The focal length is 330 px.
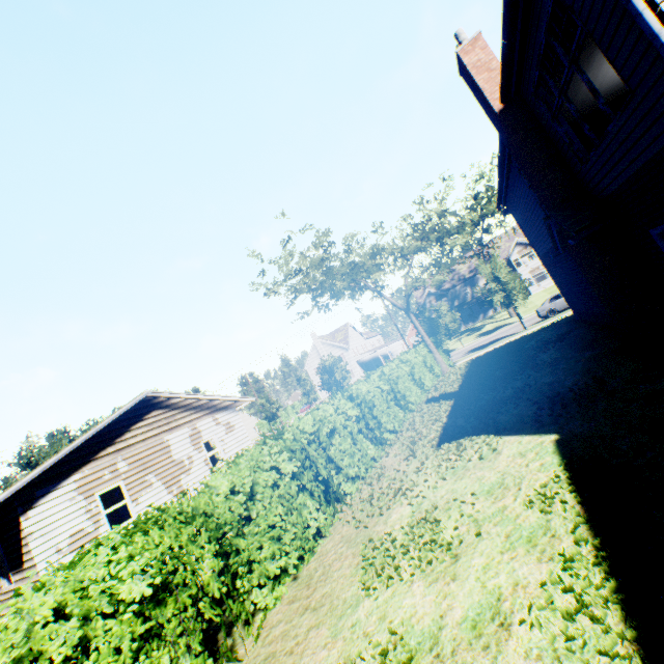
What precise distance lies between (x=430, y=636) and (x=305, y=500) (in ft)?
13.9

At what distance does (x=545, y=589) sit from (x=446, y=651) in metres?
1.17

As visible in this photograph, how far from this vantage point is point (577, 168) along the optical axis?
23.9 feet

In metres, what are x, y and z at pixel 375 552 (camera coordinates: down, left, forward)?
(3.76, -0.73, 5.66)

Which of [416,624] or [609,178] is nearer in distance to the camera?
[416,624]

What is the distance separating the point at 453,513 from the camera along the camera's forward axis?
5598mm

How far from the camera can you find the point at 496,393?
36.1 ft

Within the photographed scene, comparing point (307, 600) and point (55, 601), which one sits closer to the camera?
point (55, 601)

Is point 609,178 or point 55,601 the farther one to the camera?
point 609,178

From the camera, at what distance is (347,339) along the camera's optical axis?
6322cm

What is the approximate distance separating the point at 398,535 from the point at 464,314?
55.0 m

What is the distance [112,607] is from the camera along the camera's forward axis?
4039 mm

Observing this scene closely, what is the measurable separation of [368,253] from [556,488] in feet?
64.7

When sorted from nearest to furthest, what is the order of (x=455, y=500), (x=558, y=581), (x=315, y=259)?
(x=558, y=581) → (x=455, y=500) → (x=315, y=259)

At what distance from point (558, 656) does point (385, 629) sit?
6.31ft

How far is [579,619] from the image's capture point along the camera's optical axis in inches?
117

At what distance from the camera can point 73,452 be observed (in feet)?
40.9

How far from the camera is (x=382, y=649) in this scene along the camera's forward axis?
144 inches

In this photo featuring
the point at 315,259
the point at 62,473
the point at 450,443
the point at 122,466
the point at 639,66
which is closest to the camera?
the point at 639,66

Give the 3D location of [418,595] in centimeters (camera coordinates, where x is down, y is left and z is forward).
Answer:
(336, -111, 424)

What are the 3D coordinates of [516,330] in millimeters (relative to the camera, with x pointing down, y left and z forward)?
(-150, -17707, 31922)

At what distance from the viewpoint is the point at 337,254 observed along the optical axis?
21.6m

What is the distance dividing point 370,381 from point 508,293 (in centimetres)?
2014
